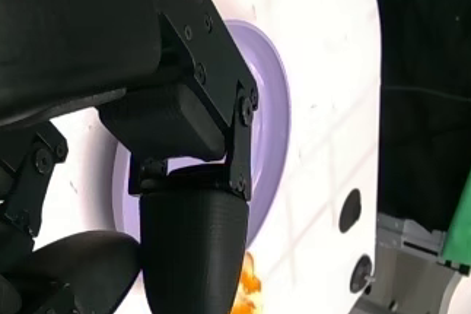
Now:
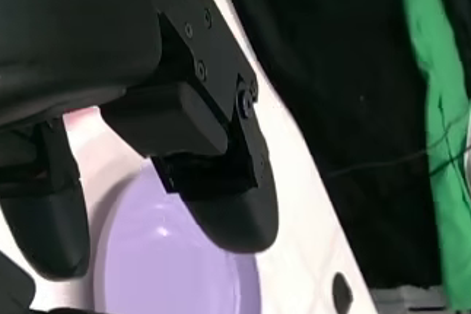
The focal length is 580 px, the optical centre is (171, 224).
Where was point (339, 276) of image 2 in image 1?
[355, 193]
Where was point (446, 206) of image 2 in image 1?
out of view
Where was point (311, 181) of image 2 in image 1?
[370, 90]
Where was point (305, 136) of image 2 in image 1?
[382, 38]
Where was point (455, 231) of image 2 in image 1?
out of view
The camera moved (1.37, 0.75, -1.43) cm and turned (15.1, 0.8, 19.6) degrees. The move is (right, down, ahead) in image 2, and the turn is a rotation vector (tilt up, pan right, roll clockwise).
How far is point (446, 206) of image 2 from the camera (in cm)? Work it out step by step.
Same point in image 1: out of view, so can't triangulate
Estimated depth ≈ 95.0 cm
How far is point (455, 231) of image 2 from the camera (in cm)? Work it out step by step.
Same point in image 1: out of view, so can't triangulate
Estimated depth ≈ 96.4 cm
